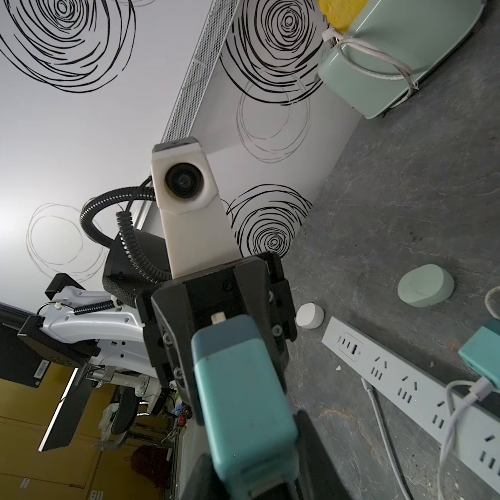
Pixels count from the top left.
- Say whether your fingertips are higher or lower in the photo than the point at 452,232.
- Lower
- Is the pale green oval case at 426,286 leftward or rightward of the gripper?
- Right
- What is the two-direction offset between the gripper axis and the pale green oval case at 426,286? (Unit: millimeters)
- 213 mm right, then 112 mm down
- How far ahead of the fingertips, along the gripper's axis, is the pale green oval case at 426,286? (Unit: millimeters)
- 239 mm
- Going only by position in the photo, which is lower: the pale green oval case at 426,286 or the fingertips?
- The fingertips
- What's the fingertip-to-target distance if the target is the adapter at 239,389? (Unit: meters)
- 0.014 m
